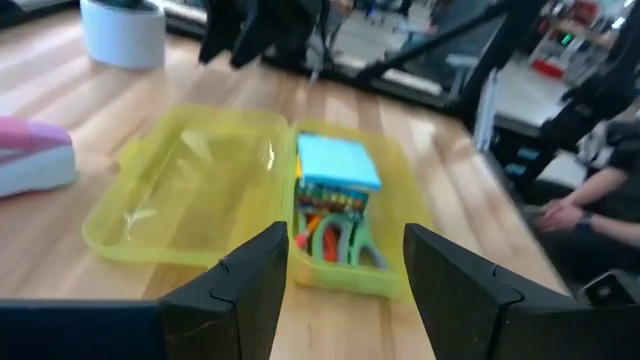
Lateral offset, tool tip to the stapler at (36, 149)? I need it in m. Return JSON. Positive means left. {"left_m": 0.221}
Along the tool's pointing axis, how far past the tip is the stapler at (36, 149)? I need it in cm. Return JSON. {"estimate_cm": 13.3}
